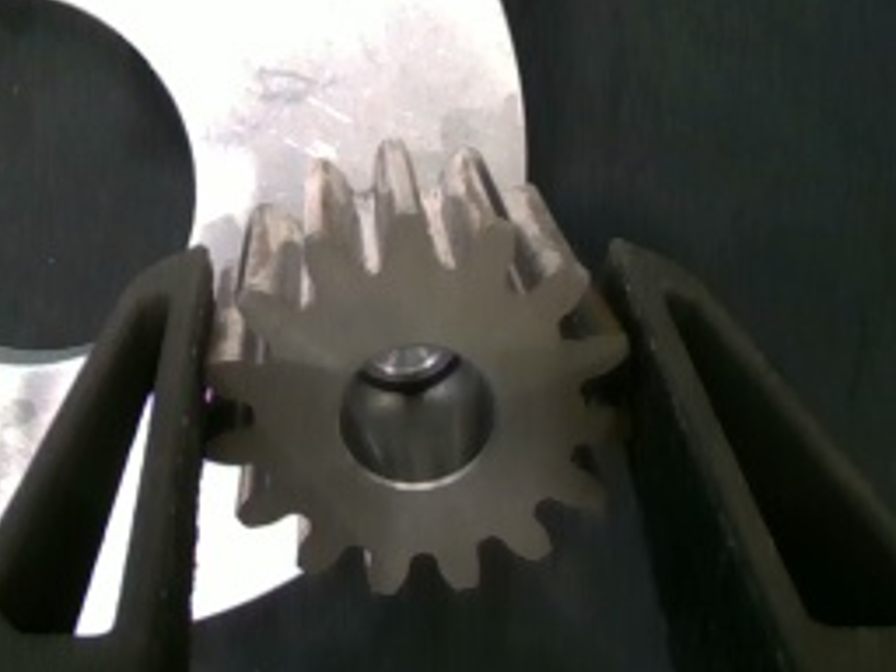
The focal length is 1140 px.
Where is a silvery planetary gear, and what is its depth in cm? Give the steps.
Position in the image: (418, 334)
Opposite edges: (218, 336), (584, 397)
Apparent size = √((584 − 218)² + (397 − 336)²) = 371 px
Actual size ≈ 3.6 cm
Depth = focal length × actual size / apparent size = 1140 × 3.6 / 371 = 11.1 cm
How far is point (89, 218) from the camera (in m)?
0.16
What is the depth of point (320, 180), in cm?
11.9
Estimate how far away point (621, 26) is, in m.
0.15
